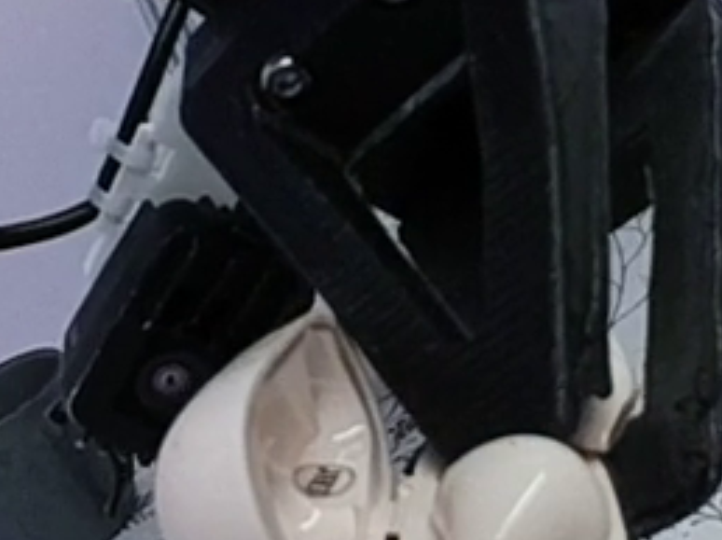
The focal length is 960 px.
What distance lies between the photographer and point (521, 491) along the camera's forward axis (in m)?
0.076

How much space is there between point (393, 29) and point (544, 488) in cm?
7.0

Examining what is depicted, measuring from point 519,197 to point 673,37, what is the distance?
0.063 meters

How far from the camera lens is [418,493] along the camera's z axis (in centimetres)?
8.2

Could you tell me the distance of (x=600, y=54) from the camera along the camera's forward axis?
0.104 meters

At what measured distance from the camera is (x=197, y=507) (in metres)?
0.082

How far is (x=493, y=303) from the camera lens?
97 millimetres

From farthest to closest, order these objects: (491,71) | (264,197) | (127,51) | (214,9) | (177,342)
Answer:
(127,51)
(177,342)
(214,9)
(264,197)
(491,71)

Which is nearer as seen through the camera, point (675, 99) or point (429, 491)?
point (429, 491)

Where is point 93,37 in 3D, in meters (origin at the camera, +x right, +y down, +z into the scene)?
(-0.241, -0.201, 0.812)

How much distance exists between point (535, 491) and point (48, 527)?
0.424 m

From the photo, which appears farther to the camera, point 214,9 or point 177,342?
point 177,342

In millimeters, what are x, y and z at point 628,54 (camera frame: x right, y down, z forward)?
(43, -35, 146)

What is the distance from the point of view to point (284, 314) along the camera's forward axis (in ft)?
0.636

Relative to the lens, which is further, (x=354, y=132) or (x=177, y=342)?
(x=177, y=342)

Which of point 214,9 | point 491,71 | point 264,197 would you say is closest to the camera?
point 491,71

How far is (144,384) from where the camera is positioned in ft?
0.603

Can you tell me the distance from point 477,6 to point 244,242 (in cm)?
9.2

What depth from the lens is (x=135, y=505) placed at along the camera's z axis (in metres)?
0.489

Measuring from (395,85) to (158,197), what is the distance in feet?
0.239

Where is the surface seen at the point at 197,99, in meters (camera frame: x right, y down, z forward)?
(-0.024, -0.024, 0.135)

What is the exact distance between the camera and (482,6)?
105 millimetres

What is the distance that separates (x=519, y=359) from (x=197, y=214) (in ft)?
0.332
